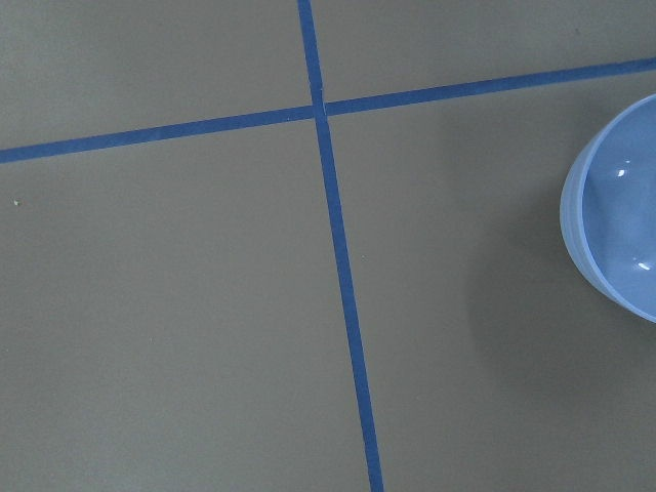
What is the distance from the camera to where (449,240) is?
365 mm

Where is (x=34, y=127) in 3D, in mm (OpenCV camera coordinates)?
(-221, -91, 357)

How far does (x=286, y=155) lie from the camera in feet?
1.186

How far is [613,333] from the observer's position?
0.368m

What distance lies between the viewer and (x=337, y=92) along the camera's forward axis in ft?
1.189

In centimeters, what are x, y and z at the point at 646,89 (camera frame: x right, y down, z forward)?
(24.8, -12.3, 36.8)

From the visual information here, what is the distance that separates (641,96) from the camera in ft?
1.209

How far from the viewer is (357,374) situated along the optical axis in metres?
0.364

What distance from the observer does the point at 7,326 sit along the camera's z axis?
35.8 cm

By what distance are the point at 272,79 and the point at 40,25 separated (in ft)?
0.588

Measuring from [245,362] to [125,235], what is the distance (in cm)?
13.2

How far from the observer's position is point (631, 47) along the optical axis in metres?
0.368

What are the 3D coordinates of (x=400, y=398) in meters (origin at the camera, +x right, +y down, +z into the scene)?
(0.055, 0.115, 0.365)

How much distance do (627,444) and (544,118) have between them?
26.2 centimetres

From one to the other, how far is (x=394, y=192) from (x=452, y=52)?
116mm

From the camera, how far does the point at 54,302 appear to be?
1.176 feet

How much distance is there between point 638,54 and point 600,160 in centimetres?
9.3

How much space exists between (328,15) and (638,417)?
0.392 m
